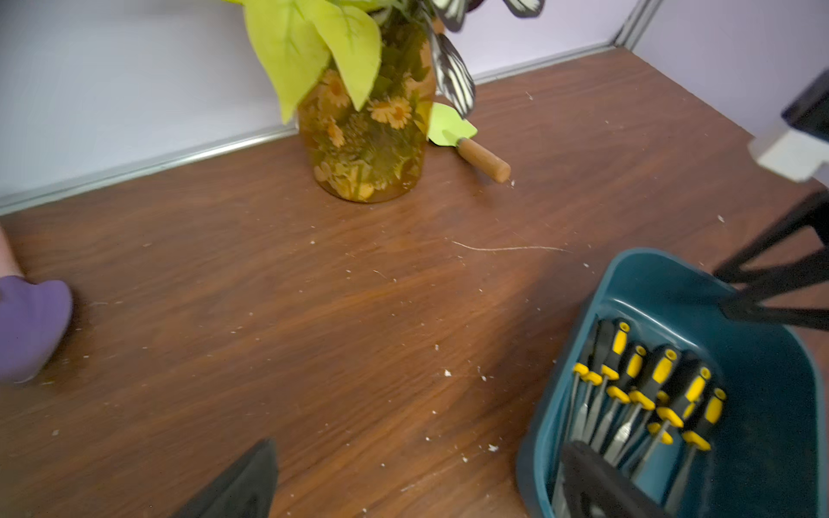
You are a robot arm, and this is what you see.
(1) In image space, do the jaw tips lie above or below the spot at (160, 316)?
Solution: below
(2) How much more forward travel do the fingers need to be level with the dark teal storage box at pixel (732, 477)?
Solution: 74 millimetres
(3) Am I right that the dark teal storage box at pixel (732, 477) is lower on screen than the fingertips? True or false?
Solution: true
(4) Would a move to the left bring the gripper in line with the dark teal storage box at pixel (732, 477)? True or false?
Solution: false
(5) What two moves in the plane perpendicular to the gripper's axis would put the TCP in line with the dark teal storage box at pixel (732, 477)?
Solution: 249 millimetres to the right, then 142 millimetres down
